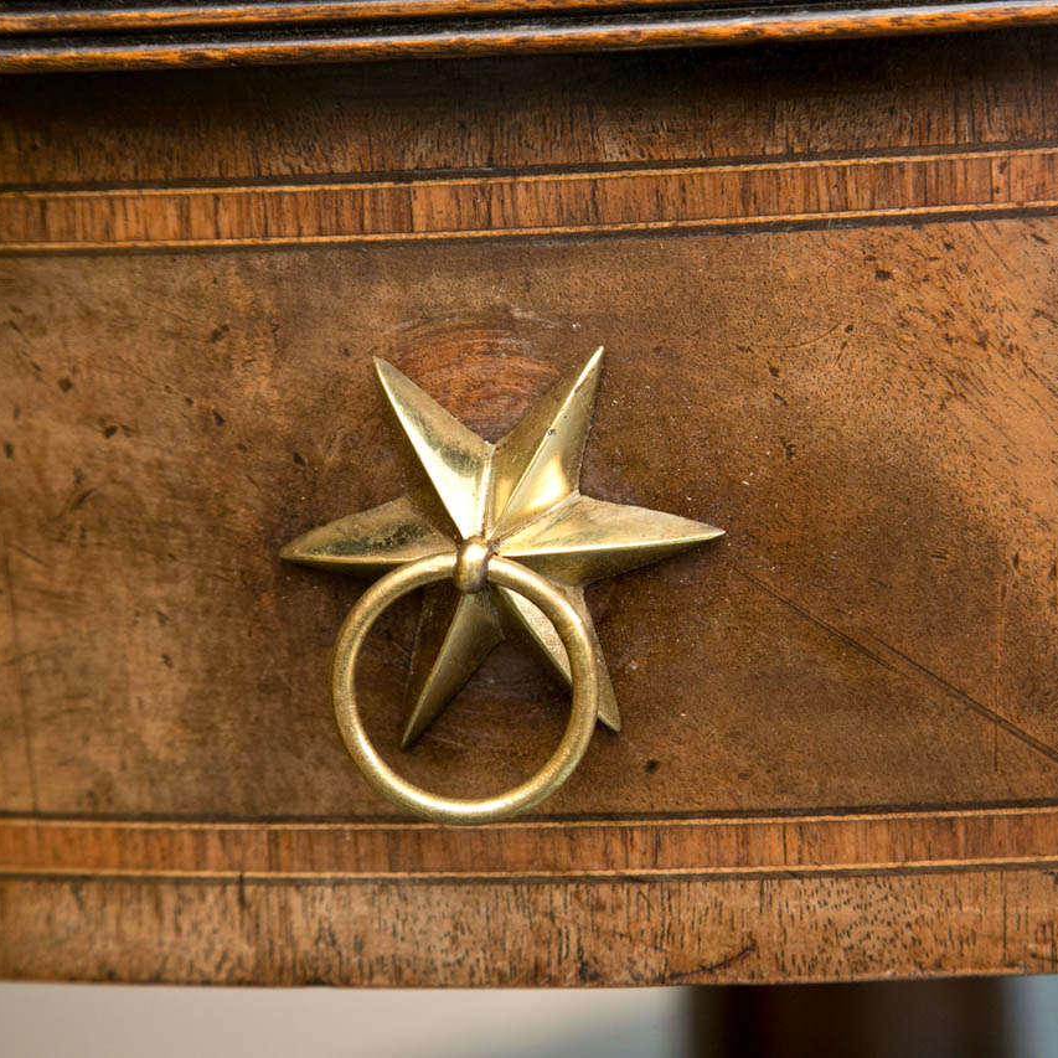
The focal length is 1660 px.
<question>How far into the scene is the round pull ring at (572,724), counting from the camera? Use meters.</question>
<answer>0.236m</answer>
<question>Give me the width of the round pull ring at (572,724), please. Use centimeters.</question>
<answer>3.8cm</answer>
